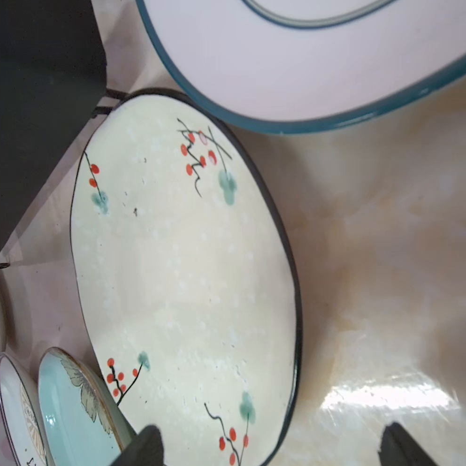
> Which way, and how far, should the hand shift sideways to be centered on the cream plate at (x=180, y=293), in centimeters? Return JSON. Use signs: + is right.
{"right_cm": -5.3}
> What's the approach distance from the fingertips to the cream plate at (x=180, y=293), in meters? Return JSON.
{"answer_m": 0.096}
